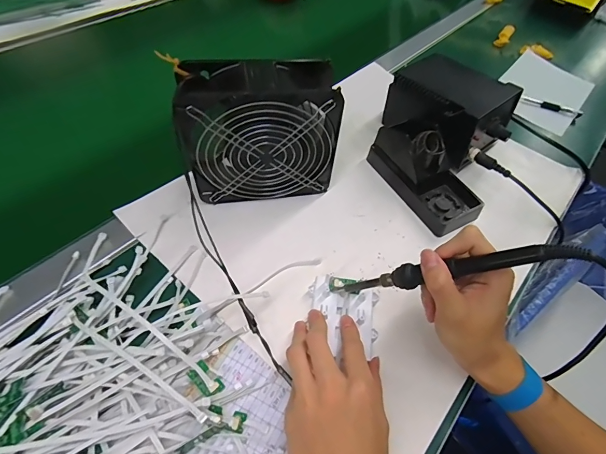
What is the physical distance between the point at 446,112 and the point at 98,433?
1.552 feet

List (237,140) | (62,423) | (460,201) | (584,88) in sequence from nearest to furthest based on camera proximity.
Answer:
1. (62,423)
2. (237,140)
3. (460,201)
4. (584,88)

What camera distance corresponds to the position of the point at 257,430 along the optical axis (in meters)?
0.30

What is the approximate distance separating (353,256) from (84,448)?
27.8cm

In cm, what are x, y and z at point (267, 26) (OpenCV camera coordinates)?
(-8.6, -50.7, 93.8)

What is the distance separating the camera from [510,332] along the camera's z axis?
1.706 feet

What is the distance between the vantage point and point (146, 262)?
38.5 cm

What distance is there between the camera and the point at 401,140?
1.414 feet

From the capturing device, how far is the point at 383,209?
449 millimetres

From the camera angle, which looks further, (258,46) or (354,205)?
(258,46)

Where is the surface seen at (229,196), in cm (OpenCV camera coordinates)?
(-8.3, -3.5, 43.1)

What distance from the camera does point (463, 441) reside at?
26.82 inches

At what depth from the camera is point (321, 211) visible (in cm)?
44.3

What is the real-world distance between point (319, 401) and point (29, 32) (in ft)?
2.42

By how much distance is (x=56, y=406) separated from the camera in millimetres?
290

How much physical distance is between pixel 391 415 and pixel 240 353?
0.14 meters

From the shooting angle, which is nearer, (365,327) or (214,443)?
(214,443)

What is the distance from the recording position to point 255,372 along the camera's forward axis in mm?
328

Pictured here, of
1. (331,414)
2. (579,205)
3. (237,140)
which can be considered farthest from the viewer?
(579,205)

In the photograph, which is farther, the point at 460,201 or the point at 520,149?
the point at 520,149

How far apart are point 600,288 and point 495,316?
600 mm

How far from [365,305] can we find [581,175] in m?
0.38

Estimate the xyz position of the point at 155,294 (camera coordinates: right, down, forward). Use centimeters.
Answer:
(-13.9, 6.5, 36.5)
